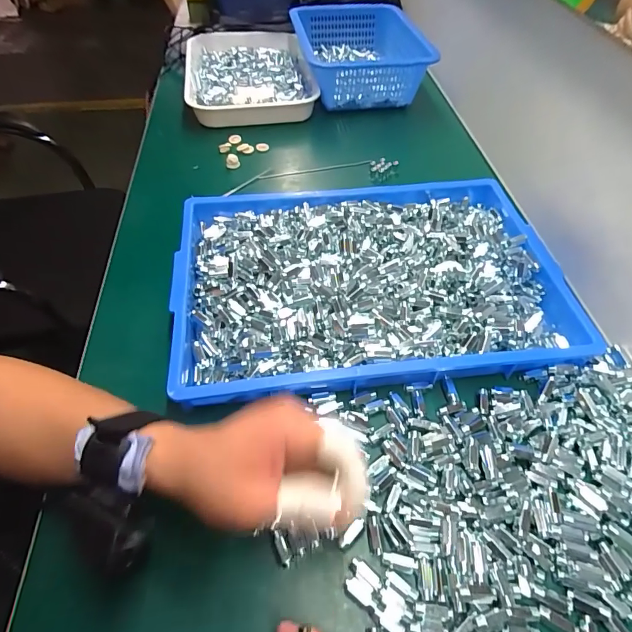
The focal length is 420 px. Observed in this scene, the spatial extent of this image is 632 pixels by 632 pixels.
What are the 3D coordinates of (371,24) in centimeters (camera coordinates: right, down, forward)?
(12.1, -63.2, 90.7)

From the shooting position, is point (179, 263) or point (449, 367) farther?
point (179, 263)

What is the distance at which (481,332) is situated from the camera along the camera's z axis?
1.384 feet

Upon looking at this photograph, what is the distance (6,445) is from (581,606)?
44.3 cm

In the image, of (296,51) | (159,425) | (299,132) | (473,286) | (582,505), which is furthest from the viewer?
(296,51)

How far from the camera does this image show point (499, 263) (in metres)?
0.488

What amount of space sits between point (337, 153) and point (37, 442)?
66.6 cm

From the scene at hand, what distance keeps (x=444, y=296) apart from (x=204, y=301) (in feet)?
0.870

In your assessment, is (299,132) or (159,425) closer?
(159,425)

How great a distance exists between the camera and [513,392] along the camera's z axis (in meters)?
0.417

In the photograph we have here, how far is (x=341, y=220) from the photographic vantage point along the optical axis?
1.730ft

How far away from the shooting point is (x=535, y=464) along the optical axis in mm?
371

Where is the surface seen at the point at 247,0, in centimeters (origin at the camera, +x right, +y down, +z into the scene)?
(-16.6, -77.0, 102.3)

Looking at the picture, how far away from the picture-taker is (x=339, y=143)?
79.6 cm

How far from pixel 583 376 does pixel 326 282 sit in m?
0.278

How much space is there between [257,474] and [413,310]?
26.8 centimetres

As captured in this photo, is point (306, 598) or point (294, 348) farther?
point (294, 348)

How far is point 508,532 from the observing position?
336 millimetres

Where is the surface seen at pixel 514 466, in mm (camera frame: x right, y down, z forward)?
(177, 134, 371)

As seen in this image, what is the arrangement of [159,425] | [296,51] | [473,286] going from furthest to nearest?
[296,51] > [473,286] > [159,425]

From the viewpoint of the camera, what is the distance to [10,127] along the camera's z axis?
3.327 feet

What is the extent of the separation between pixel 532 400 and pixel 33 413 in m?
0.443

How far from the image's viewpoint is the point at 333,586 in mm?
321
